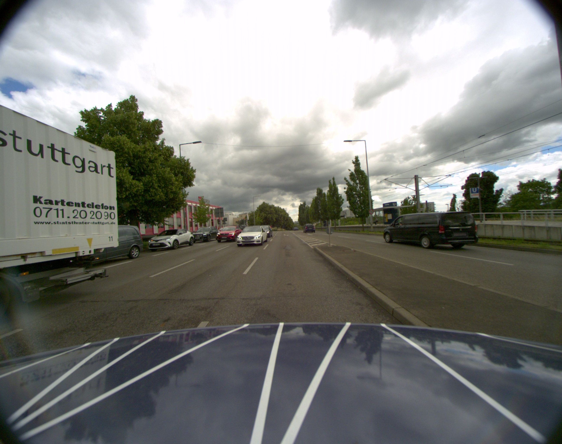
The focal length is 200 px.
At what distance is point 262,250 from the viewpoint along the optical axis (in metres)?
12.3

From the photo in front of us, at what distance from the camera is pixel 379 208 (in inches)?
1238

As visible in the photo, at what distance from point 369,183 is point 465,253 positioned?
15.8 m

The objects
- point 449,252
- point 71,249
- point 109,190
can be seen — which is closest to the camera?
point 71,249

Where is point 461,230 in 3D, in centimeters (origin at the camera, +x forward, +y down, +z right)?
(826, 29, 750)

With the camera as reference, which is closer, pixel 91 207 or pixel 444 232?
pixel 91 207

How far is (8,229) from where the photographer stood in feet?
10.9

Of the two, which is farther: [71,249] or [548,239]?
[548,239]

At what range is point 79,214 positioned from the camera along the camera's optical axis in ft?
14.7

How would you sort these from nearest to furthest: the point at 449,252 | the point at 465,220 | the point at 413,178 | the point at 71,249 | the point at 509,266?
the point at 71,249
the point at 509,266
the point at 465,220
the point at 449,252
the point at 413,178

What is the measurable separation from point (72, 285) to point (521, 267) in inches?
487

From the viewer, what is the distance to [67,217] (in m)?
4.22

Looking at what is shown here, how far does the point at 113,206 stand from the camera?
5.34 metres

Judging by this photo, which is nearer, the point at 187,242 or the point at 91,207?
the point at 91,207

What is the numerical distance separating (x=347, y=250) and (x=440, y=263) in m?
3.77

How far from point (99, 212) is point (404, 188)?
29719 mm

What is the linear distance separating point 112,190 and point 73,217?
127 cm

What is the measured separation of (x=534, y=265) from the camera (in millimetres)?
6505

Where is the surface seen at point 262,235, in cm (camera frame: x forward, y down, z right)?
(1494, 85, -150)

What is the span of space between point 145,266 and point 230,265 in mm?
3743

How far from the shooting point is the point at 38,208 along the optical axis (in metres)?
3.69

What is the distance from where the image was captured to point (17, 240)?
3.44m

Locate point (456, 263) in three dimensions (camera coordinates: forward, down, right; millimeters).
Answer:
(7181, 1430, 6355)
